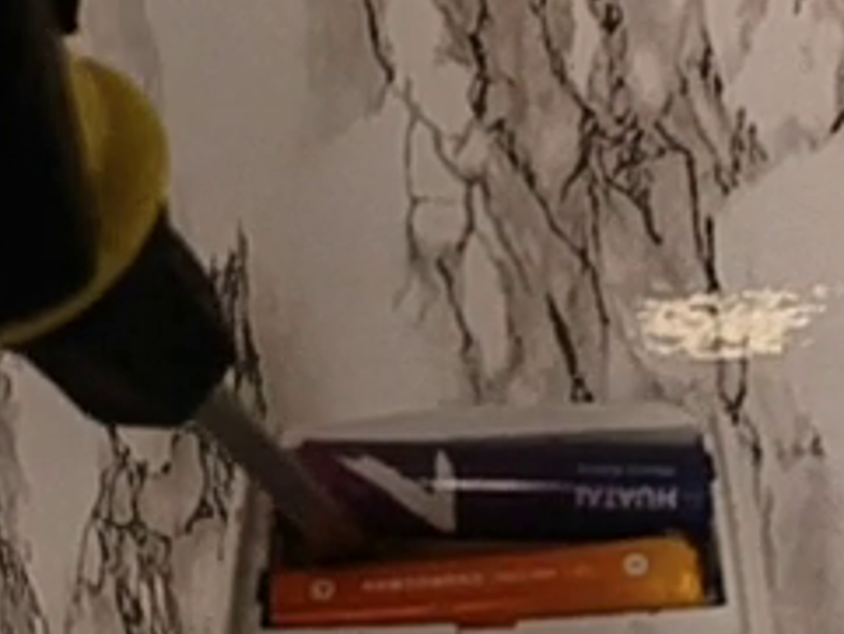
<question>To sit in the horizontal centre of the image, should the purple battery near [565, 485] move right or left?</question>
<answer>Left.</answer>
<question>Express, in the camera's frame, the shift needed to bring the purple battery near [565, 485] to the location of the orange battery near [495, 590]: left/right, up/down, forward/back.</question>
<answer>Left by 0.3 inches, down by 0.4 inches, back by 0.3 inches.</answer>
